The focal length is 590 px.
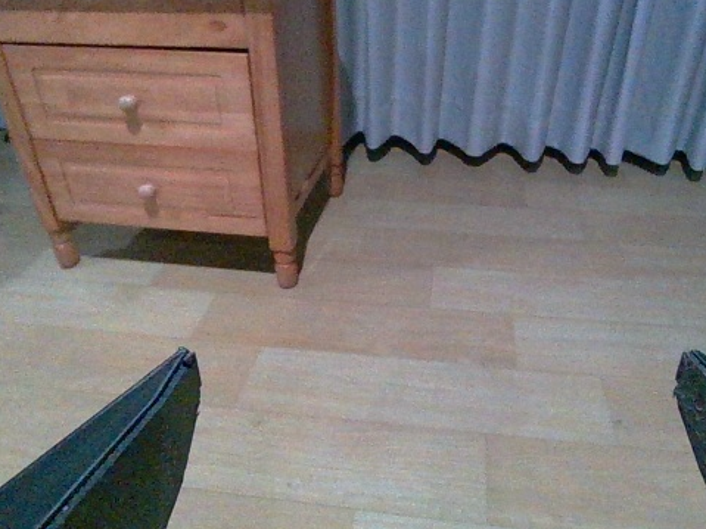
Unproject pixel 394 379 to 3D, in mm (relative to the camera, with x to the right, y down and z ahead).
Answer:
(60, 164, 845)

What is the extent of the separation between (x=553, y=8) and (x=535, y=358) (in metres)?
0.65

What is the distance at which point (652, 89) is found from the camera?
1086mm

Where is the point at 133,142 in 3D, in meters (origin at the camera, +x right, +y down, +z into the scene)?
(-0.323, -0.181, 0.877)

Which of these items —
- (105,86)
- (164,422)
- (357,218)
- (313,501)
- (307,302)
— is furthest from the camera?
(357,218)

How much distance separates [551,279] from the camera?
3.396 feet

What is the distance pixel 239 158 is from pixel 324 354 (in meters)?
0.32

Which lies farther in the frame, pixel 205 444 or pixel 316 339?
pixel 316 339

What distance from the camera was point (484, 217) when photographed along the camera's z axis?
121.5 cm

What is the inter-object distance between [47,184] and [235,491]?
577 mm

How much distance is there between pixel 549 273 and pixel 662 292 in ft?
0.64

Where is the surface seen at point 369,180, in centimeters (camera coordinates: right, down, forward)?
(3.9, -19.6, 136.3)

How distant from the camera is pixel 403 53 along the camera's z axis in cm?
117.5

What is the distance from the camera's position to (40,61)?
0.83m

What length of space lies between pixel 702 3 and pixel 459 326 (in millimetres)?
702

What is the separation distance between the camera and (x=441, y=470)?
0.71 metres

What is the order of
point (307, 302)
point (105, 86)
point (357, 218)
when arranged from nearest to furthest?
point (105, 86), point (307, 302), point (357, 218)

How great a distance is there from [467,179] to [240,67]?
0.71 metres

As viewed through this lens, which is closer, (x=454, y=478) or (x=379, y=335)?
(x=454, y=478)

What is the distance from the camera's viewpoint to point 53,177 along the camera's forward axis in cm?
93.9

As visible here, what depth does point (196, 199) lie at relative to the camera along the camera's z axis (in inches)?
35.97

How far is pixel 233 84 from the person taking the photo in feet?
2.63

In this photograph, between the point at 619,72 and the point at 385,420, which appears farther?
the point at 619,72
